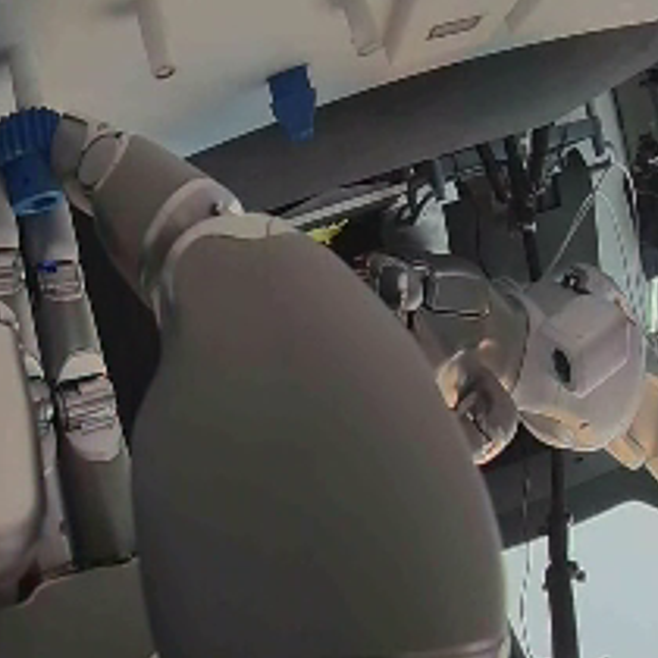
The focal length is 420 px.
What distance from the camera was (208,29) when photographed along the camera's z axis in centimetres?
12.7

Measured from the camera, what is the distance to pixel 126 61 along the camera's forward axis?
0.397ft

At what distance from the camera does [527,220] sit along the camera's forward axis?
778 millimetres

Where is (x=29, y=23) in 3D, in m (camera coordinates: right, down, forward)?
(-0.073, -0.067, 0.080)

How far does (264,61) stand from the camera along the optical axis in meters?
0.166

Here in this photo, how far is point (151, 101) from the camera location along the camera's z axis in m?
0.159

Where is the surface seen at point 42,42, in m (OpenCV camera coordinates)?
(-0.076, -0.068, 0.089)

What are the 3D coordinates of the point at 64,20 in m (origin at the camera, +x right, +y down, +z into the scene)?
(-0.066, -0.070, 0.087)

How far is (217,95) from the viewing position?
18.0cm

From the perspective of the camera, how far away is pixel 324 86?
8.52 inches

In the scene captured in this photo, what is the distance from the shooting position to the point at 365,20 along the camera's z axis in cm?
14.2

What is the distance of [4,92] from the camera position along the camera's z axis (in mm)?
99
